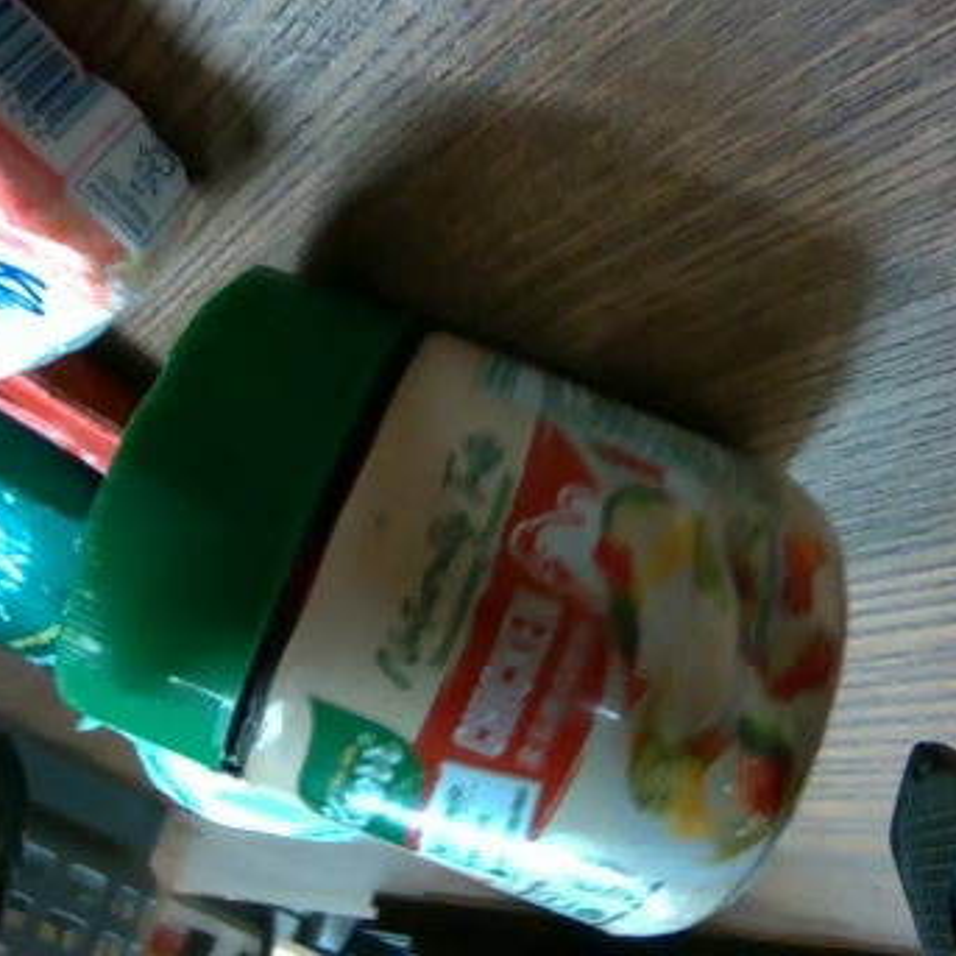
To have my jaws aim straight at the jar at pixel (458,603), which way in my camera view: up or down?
Up.

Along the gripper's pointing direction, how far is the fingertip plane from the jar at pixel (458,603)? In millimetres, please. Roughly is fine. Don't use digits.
Eleven millimetres.

